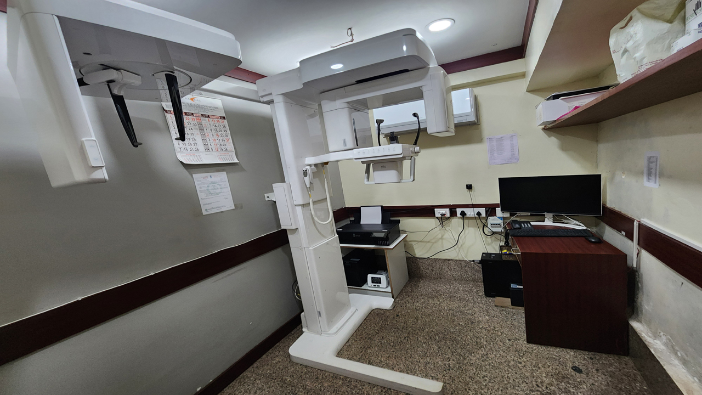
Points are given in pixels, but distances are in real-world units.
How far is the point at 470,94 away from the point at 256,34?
1634 millimetres

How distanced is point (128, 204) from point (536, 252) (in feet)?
7.33

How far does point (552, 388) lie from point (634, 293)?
0.72 m

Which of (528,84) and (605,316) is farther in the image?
(528,84)

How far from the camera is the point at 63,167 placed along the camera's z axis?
1.81 ft

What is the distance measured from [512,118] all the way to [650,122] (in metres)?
0.99

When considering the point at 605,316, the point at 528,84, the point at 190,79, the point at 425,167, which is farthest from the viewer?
the point at 425,167

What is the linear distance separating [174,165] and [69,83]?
1.03 metres

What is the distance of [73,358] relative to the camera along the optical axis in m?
1.12

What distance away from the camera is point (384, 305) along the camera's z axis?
7.31ft

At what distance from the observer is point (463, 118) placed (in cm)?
212

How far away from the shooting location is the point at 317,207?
185 centimetres

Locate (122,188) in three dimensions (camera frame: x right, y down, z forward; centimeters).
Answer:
(-113, -4, 129)

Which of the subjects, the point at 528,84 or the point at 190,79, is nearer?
the point at 190,79

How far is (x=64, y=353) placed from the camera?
1.10 meters

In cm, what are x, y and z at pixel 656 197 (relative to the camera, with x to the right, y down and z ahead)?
(143, 0, 122)

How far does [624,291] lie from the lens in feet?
4.57

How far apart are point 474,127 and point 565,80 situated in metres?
0.67

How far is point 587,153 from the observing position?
2006 millimetres

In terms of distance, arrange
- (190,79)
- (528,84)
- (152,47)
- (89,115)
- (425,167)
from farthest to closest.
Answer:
(425,167) > (528,84) > (89,115) > (190,79) > (152,47)

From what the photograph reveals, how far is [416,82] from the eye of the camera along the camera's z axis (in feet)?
4.10

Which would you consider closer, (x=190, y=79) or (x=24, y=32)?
(x=24, y=32)

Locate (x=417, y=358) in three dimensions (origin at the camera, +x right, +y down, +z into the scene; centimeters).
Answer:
(42, 102, 166)
